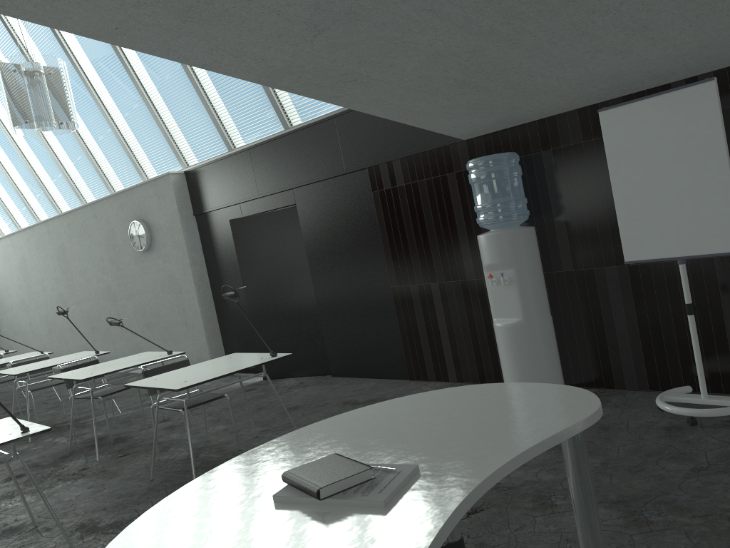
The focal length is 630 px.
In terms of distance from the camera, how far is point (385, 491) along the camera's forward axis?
144cm

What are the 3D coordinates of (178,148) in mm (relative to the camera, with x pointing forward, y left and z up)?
(7641, 2253, 1512)

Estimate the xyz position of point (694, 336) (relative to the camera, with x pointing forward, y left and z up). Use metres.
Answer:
(3.69, -1.93, -0.36)

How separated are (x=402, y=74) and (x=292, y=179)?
3021mm

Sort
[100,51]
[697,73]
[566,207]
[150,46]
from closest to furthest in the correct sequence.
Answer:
[150,46] < [697,73] < [566,207] < [100,51]

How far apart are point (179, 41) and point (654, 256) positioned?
9.50 feet

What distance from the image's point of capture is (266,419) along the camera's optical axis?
208 inches

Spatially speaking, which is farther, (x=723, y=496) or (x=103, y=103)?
(x=103, y=103)

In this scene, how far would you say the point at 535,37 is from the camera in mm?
3166

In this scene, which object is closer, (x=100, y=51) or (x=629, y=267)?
(x=629, y=267)

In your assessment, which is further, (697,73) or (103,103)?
(103,103)

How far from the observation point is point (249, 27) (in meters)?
2.89

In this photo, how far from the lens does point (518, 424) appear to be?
1.80 metres

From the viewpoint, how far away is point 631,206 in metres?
3.82

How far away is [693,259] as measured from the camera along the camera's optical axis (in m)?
3.99

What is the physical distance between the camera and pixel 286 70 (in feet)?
11.2

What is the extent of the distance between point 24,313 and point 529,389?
1195 cm

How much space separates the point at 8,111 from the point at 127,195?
16.6ft

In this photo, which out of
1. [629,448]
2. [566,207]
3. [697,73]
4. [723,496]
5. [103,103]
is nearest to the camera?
[723,496]

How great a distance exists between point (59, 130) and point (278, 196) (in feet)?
9.89

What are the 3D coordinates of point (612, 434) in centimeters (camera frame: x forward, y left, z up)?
(366, -143, -93)

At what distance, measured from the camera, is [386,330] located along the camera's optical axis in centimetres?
593

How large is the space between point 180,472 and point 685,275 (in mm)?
3440
